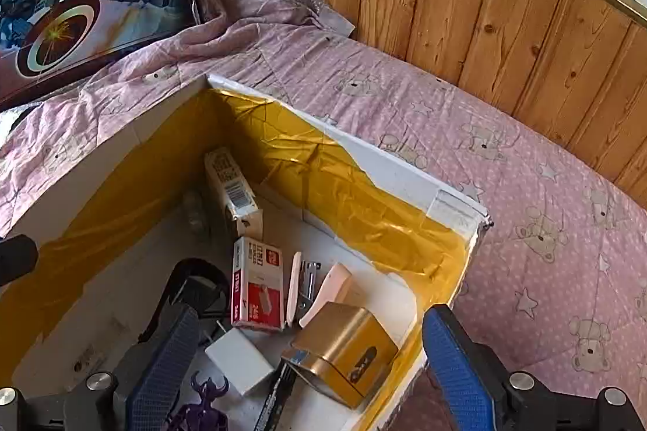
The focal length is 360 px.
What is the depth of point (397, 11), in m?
0.45
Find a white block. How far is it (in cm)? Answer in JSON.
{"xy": [238, 362], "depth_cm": 22.7}
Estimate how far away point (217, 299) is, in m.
0.25
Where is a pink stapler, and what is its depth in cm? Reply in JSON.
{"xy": [324, 292], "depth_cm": 25.4}
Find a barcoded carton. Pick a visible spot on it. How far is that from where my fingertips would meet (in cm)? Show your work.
Where the fingertips would meet: pixel (312, 311), depth ≈ 12.9 cm
Barcoded carton: pixel (234, 191), depth ≈ 27.0 cm
Forward = object depth - fingertip depth = 27.0 - 12.9 = 14.1 cm
Right of the fingertips ≈ -5.9 cm
Down from the fingertips ≈ -5.3 cm
Straight-line distance = sqrt(forward^2 + right^2 + down^2) = sqrt(14.1^2 + (-5.9)^2 + (-5.3)^2) = 16.2 cm
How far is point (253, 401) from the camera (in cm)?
22.9
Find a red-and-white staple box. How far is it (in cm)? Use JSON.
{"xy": [256, 283], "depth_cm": 25.4}
